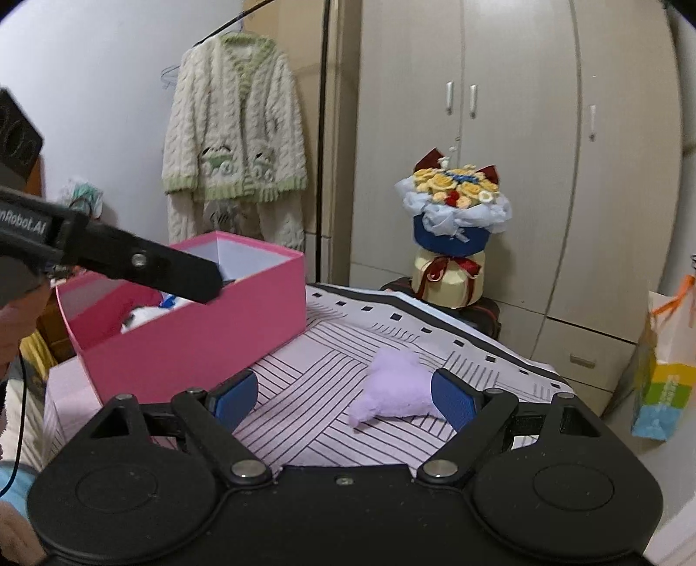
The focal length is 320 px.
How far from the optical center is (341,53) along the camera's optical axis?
100.8 centimetres

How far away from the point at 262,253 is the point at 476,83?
79.8cm

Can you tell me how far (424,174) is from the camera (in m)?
0.72

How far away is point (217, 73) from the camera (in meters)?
0.85

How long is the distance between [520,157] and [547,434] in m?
0.92

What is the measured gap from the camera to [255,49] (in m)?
0.90

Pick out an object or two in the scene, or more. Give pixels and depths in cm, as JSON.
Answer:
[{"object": "knitted cardigan", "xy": [235, 131], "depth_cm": 97.0}, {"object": "purple plush", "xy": [393, 388], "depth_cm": 29.5}, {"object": "wardrobe", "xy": [521, 131], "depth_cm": 71.0}, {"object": "pink box", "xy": [195, 335], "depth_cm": 29.2}, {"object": "flower bouquet", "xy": [452, 218], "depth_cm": 65.9}, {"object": "striped bedspread", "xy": [330, 348], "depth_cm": 41.3}]

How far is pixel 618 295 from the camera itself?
694mm

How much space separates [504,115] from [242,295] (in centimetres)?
85.5

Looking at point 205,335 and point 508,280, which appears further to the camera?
point 508,280

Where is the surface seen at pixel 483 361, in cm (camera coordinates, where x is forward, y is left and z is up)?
(42.1, -19.5, -8.4)

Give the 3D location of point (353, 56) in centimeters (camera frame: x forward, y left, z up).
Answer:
(105.2, -3.9, 100.3)

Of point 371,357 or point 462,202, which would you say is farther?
point 462,202

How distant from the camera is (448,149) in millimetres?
852

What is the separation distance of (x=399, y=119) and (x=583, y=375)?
3.351ft

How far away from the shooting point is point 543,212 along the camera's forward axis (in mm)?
762

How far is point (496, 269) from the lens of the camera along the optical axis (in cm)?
89.9

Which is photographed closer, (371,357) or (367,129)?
(371,357)
